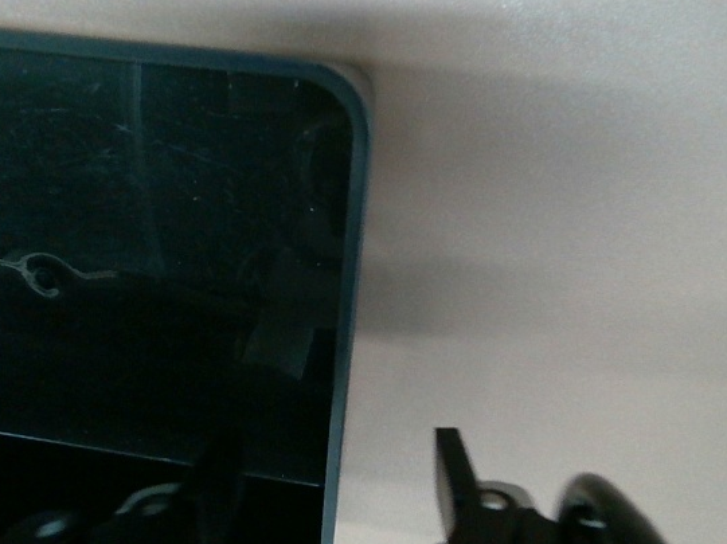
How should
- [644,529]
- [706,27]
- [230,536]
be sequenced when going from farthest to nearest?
[230,536], [706,27], [644,529]

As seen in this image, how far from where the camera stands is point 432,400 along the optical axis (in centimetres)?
25.3

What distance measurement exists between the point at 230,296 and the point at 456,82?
12.2 centimetres

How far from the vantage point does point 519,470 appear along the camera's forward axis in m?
0.266

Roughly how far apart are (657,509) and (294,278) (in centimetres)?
22.3

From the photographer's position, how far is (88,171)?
0.197 meters

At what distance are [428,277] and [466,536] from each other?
0.438 feet

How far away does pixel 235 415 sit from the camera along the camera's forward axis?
24.4 cm

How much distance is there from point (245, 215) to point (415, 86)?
8.0 centimetres

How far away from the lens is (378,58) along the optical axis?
187mm

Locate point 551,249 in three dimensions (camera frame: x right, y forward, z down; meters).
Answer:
(0.077, 0.211, -0.009)

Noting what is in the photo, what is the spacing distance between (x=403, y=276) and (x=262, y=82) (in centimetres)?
9.7

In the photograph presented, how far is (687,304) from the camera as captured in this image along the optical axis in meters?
0.214

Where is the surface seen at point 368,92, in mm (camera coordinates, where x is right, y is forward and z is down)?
(2, 190, -66)

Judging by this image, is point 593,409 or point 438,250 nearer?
point 438,250

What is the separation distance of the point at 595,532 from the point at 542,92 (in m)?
0.144

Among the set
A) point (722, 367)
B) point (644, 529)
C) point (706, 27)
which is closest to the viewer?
point (644, 529)

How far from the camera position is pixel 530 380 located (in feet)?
0.789

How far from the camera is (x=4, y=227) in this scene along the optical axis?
0.212 meters

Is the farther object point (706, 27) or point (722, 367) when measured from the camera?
point (722, 367)

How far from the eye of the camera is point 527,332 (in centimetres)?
22.9

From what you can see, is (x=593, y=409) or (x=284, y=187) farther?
(x=593, y=409)

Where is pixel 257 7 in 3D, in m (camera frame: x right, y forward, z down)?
(-0.038, 0.184, -0.095)
